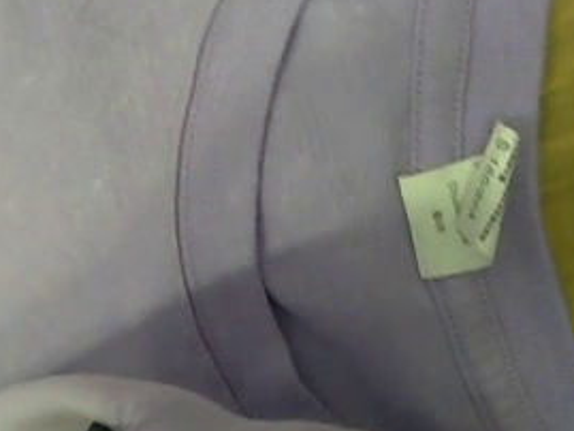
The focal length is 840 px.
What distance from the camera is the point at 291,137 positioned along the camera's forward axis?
0.206m

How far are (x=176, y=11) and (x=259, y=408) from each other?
0.103 meters

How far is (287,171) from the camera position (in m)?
0.207

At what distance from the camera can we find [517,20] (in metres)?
0.188

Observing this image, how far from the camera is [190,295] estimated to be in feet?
0.720

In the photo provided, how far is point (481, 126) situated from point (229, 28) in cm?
6.2

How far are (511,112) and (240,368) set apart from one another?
0.090m

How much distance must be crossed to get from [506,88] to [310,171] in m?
0.047

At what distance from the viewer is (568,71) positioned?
0.615 ft

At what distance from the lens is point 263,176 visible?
209mm

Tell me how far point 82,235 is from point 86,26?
0.055m

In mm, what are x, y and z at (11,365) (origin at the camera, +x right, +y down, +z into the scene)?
(-82, 45, 239)

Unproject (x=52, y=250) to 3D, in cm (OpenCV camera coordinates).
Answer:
(-6.6, 1.0, 22.8)

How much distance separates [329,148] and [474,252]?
41 mm

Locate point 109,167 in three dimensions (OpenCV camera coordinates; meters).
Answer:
(-0.047, -0.013, 0.219)

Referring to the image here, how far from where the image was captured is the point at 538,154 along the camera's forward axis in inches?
7.55

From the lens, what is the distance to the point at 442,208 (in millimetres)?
200

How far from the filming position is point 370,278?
207 millimetres
